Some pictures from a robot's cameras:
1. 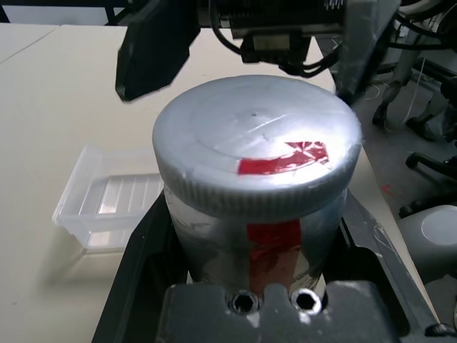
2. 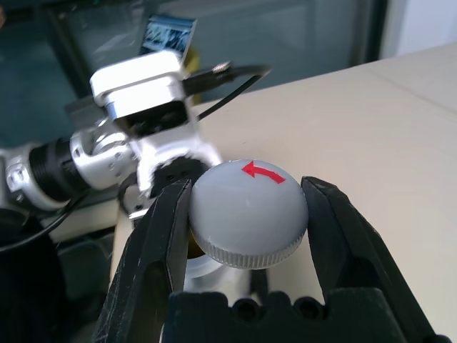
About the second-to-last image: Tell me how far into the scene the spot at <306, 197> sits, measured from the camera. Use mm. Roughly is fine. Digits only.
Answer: 61
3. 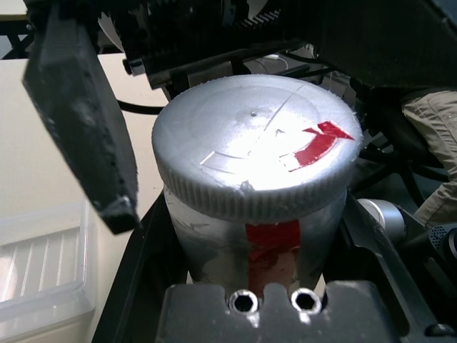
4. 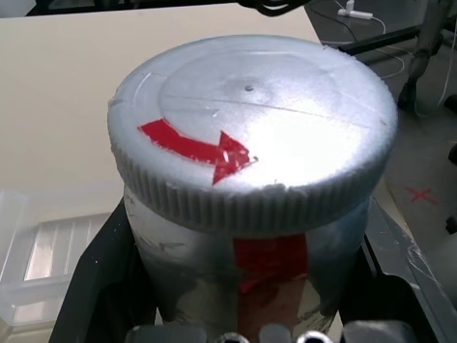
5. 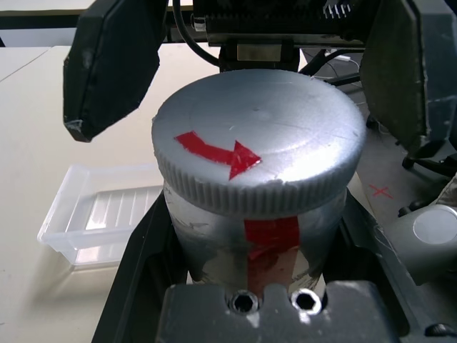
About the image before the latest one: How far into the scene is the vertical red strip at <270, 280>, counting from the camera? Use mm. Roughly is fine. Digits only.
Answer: 72
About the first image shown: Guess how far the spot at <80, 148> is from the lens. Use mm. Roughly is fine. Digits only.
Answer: 317
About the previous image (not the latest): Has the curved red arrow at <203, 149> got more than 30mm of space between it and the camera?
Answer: Yes.
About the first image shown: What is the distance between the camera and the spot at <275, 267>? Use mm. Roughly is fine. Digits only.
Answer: 77
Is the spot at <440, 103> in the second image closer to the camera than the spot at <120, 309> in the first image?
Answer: No.
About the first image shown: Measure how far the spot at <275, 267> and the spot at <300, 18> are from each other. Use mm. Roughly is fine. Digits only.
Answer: 124
